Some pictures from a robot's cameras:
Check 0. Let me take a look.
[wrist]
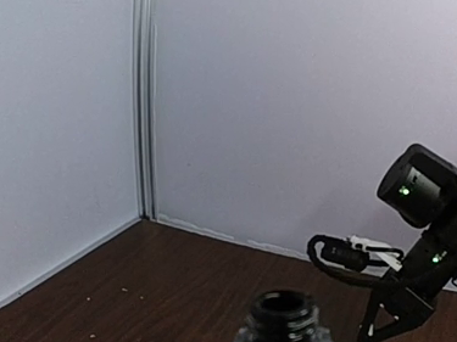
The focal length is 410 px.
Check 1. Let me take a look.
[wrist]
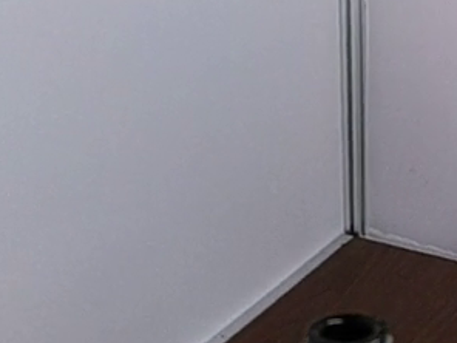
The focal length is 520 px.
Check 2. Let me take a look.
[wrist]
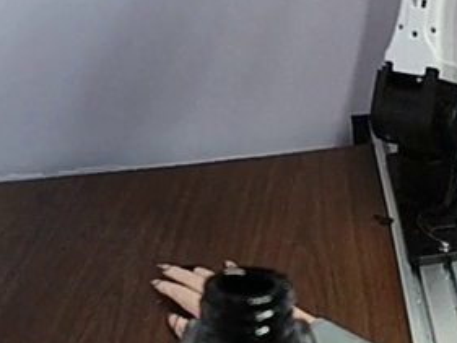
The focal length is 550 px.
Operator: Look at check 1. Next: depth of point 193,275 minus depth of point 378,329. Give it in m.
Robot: 0.573m
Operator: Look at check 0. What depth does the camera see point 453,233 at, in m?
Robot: 0.365m
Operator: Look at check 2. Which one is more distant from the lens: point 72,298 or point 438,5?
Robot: Point 72,298
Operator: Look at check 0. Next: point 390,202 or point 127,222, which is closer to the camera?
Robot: Point 390,202
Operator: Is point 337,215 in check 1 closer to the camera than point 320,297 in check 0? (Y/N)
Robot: N
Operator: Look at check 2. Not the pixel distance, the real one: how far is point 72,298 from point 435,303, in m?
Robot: 0.350m
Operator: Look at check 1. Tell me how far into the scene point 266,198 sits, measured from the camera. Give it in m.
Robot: 0.727m
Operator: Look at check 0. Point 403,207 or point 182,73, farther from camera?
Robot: Point 182,73
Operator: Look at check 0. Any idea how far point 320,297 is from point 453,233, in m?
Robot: 0.274m
